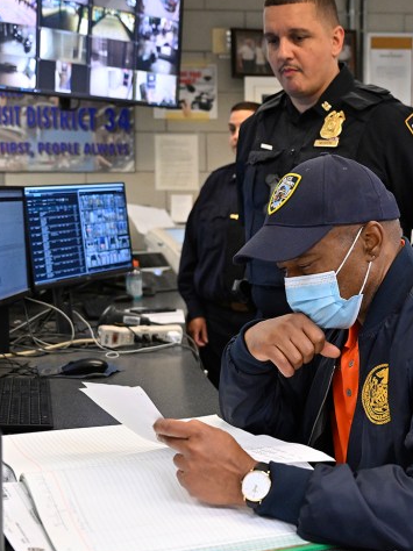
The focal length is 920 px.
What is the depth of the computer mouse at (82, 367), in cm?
227.3
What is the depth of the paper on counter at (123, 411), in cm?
147.0
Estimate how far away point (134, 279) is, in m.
3.754
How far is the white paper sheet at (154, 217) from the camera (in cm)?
460.5
